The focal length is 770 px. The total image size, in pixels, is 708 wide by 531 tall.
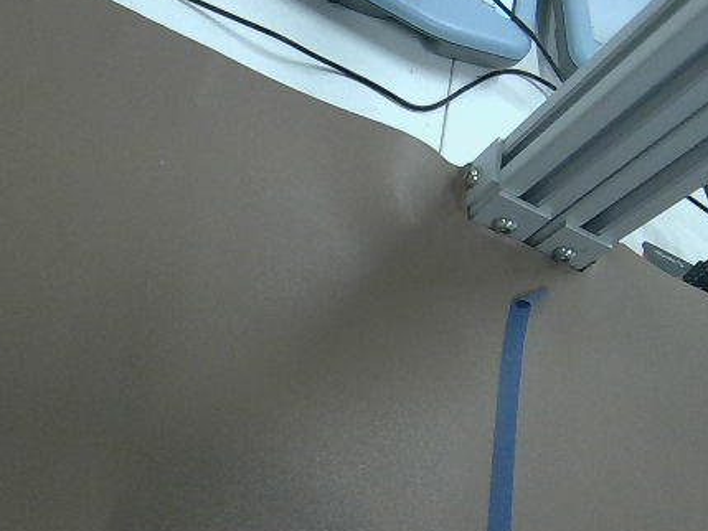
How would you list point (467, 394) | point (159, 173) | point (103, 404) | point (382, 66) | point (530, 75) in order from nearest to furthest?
point (103, 404), point (159, 173), point (467, 394), point (382, 66), point (530, 75)

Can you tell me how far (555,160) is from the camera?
313 mm

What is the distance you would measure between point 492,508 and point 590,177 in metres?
0.135

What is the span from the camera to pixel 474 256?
0.342m

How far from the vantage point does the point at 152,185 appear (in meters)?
0.283

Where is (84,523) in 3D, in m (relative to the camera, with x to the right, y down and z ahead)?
(-0.079, 0.076, 0.218)

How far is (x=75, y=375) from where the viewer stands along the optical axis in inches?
9.31

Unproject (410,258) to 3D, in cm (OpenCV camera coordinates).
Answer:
(2.3, -0.3, 32.5)

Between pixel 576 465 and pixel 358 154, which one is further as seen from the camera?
pixel 358 154

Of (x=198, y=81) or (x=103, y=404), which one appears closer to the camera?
(x=103, y=404)

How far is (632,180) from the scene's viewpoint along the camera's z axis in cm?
31.2

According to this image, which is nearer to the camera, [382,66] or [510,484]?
[510,484]

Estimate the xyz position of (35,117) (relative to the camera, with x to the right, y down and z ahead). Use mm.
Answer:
(-116, -54, 273)

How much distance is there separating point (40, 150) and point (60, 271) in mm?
48

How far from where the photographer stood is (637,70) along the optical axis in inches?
10.79

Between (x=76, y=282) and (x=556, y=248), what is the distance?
0.692 ft

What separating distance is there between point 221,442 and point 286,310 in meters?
0.058

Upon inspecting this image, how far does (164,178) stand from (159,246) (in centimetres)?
3.0

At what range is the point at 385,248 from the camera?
1.056 feet

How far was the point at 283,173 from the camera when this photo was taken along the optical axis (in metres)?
0.315

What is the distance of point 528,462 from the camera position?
306mm

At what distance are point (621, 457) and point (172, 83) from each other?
24.3 centimetres

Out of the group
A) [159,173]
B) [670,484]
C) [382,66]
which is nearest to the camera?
[159,173]
